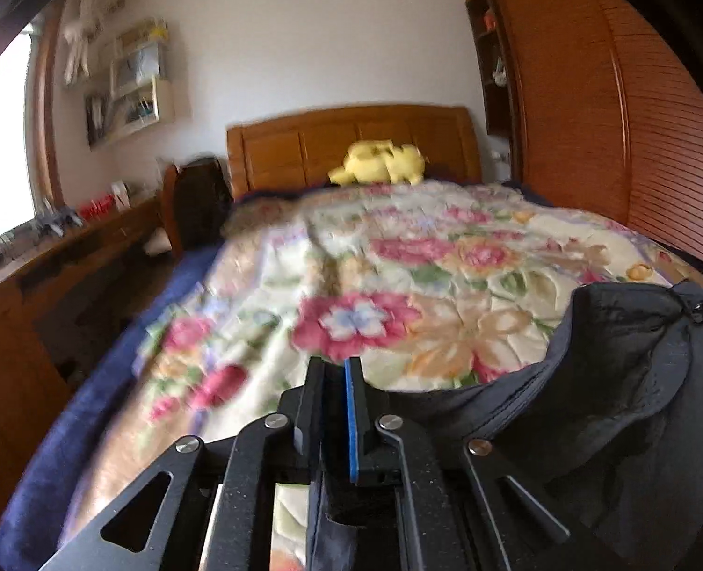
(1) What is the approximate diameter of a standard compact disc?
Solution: About 12 centimetres.
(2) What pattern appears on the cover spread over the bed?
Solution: The cover has a pattern of large, colourful flowers with green leaves.
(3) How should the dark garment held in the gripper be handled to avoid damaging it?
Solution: Gently, without pulling hard.
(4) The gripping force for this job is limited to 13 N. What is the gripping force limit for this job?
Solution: 13 N.
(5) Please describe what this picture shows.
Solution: The picture shows a bedroom in which a gripper holds a dark grey piece of fabric in front of a bed with a floral cover, with wooden furniture around it.
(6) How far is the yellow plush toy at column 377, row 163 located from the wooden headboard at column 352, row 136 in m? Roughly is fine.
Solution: 0.3
